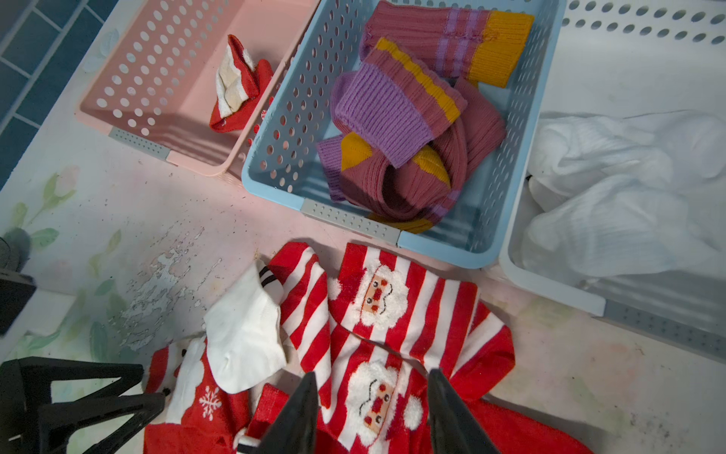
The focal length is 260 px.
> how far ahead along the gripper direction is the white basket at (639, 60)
About 26.1 cm.
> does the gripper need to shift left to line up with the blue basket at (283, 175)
yes
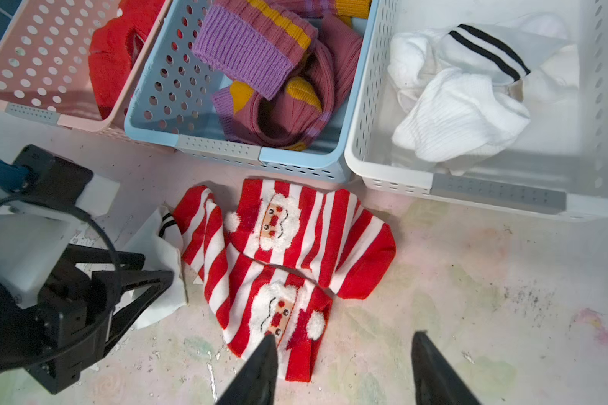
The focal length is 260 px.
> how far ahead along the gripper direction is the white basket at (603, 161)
About 14.5 cm.
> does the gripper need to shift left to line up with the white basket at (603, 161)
no
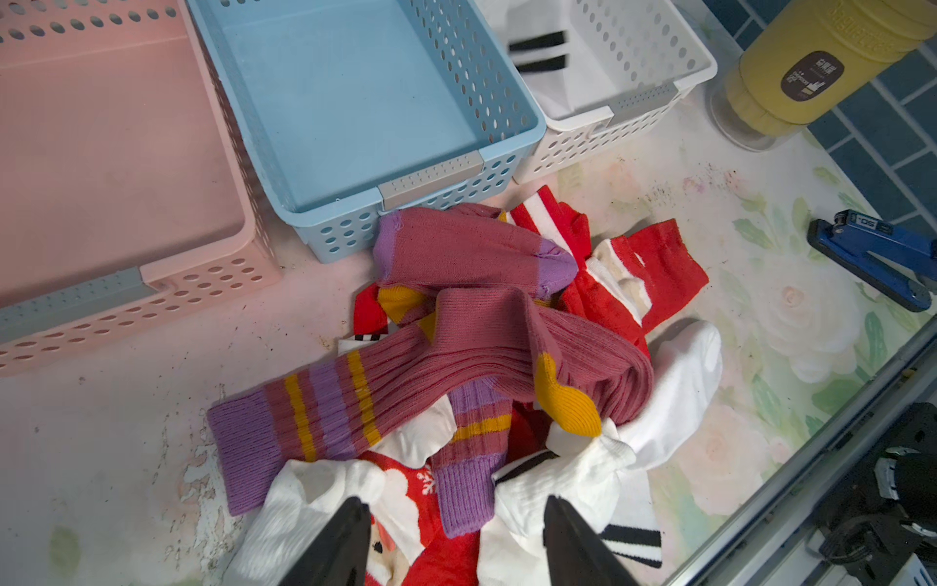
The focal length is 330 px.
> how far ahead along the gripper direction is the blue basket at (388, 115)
About 31.9 cm.
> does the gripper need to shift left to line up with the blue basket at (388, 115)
yes
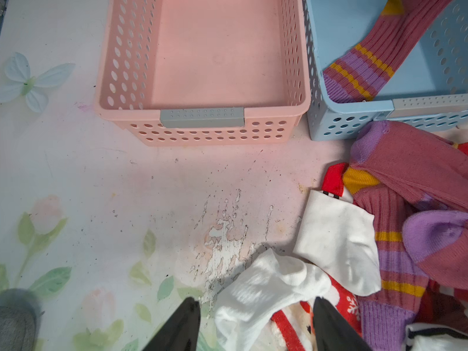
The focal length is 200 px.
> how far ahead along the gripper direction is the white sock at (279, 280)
About 7.6 cm.
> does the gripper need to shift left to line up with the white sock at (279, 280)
no
